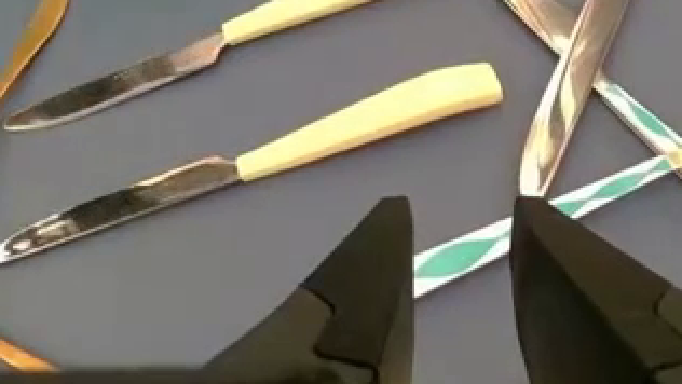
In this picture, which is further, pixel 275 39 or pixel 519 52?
pixel 275 39

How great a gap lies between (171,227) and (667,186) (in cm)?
19.1

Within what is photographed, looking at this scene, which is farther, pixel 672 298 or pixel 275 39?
pixel 275 39

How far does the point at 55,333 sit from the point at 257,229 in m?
0.084

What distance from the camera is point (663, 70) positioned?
270 millimetres

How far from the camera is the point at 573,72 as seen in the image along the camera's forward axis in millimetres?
272

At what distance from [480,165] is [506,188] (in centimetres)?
1.4

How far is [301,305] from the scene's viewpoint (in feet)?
0.242

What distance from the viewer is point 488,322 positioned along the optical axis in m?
0.246

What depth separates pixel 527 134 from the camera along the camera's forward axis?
10.67 inches

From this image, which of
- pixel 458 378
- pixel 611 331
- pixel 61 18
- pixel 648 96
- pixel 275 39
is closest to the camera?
pixel 611 331

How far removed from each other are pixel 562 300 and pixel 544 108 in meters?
0.202

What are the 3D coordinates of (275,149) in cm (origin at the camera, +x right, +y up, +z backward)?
(-2.6, 1.7, -28.4)

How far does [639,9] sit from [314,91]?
0.468 feet

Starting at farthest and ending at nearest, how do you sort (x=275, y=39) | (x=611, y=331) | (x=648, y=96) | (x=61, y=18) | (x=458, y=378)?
1. (x=61, y=18)
2. (x=275, y=39)
3. (x=648, y=96)
4. (x=458, y=378)
5. (x=611, y=331)

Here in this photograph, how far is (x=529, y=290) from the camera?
94mm

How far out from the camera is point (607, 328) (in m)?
0.068

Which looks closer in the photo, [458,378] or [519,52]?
[458,378]

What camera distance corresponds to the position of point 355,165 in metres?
0.281

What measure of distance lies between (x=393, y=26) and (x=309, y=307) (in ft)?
0.810

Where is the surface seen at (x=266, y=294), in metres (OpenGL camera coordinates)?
(-0.027, -0.037, -0.267)

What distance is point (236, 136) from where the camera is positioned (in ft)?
0.973

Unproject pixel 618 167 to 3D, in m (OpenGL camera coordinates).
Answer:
(0.105, 0.009, -0.258)
